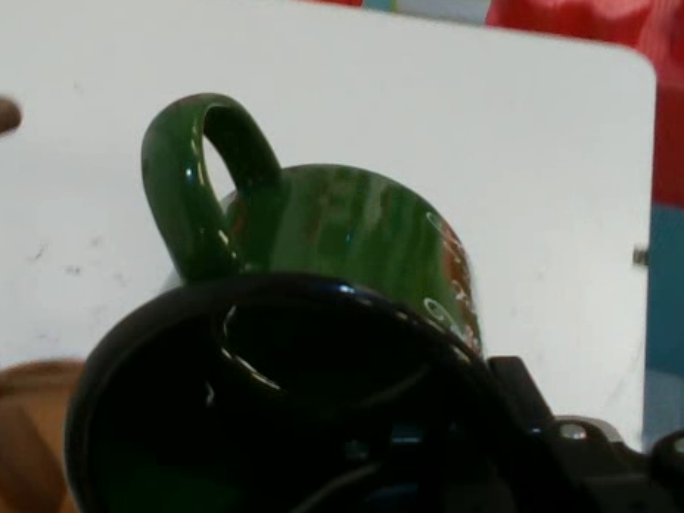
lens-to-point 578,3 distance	0.778 m.
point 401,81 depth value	0.655 m.
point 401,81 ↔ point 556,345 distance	0.237 m.
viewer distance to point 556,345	0.524 m.
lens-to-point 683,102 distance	0.813 m.
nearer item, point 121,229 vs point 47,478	Point 47,478.
